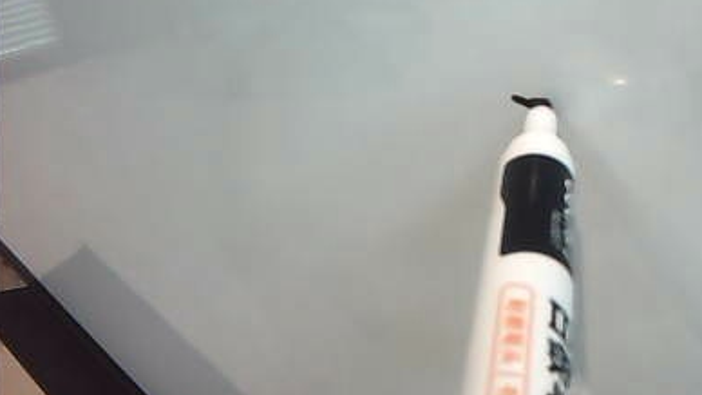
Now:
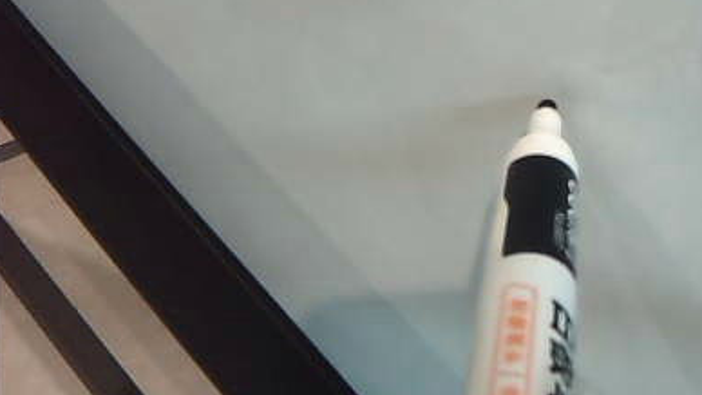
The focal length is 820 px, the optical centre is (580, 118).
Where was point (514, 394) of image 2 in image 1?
moved
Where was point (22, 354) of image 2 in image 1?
out of view
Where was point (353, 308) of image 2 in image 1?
out of view
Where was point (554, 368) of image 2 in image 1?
on the gripper
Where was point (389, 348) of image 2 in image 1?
out of view
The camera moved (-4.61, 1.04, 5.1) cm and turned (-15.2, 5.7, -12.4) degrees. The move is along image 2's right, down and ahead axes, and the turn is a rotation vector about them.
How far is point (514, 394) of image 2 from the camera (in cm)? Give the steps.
Same point in image 1: it moved, so can't triangulate
Estimated depth ≈ 10.0 cm
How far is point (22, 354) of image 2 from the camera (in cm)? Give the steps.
Same point in image 1: out of view, so can't triangulate
Estimated depth ≈ 44.0 cm
